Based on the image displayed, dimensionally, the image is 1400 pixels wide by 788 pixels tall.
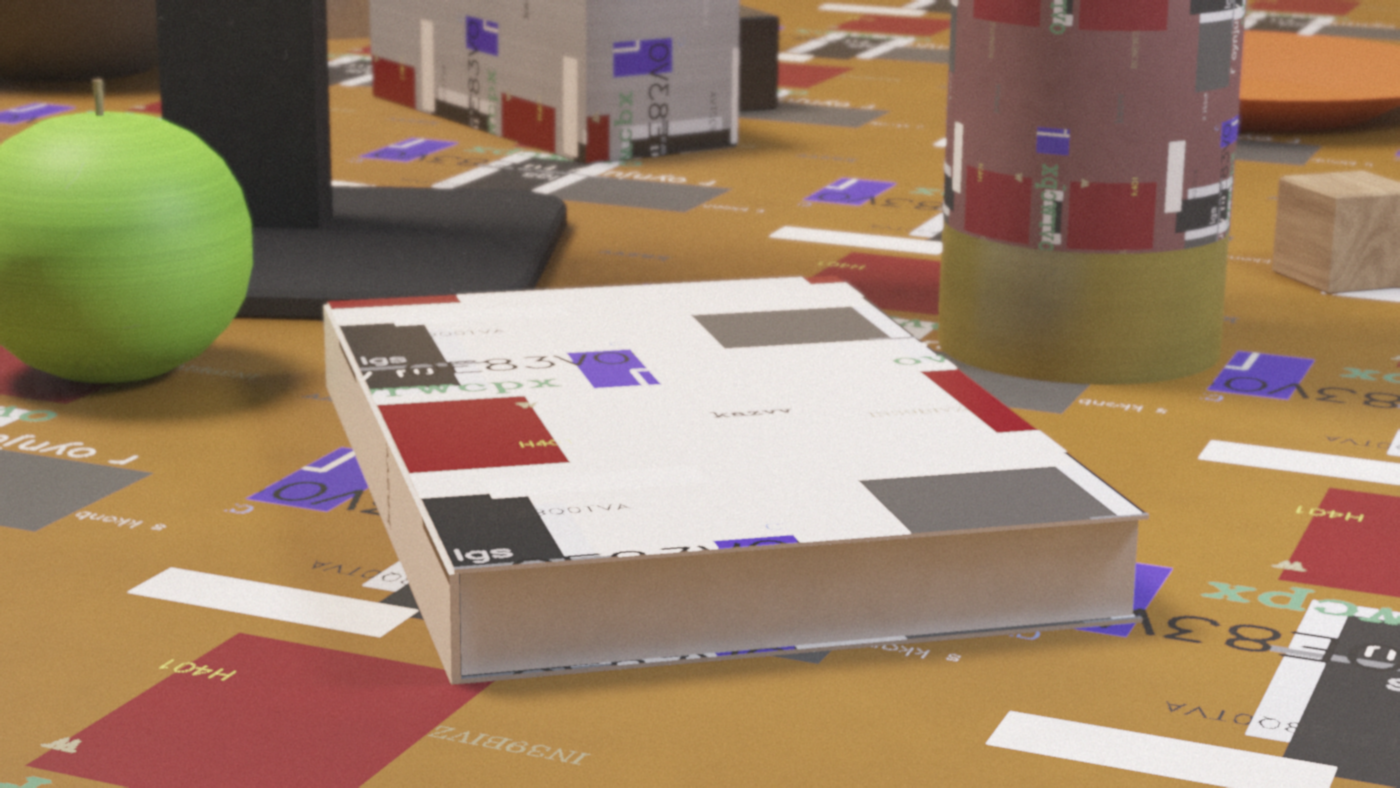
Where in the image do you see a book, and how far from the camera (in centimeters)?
(707, 479), 57.0 centimeters

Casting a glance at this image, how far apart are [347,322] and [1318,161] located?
0.535 meters

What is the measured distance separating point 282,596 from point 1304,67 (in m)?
0.839

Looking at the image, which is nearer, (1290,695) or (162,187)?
(1290,695)

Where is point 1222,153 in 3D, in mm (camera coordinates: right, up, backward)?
(155, 71, -739)

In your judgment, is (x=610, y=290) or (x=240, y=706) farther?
(x=610, y=290)

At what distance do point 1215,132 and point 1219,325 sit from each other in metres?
0.064

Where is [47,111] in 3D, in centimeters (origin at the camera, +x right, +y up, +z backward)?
(-30.4, 13.2, -116.2)

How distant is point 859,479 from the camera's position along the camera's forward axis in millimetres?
572

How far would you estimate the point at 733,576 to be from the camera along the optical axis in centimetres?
53.1

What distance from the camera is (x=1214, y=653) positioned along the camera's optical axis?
0.540 meters

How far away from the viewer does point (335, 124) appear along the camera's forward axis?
113.9cm

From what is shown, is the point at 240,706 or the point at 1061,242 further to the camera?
the point at 1061,242

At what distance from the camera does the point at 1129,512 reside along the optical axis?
55.2 cm

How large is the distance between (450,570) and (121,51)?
77.5 cm

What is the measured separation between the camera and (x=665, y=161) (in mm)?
1064

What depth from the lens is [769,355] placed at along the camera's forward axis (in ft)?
2.208

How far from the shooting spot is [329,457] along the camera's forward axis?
665mm
